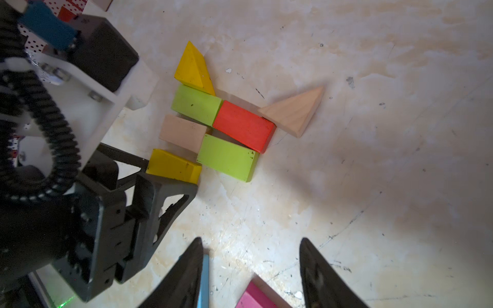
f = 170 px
Query: sideways offset the yellow triangle at <193, 69> vs gripper
[inches]
Result: 2.3 to the left
Query: what's the in-plane offset to the tan triangle at <296, 109> from the tool tip's line
[inches]
Result: 1.5 to the right, then 2.1 up
Query: From the tips of the fingers, how far forward along the approach axis is the tan triangle at <296, 109>, in inches?
Result: 3.2
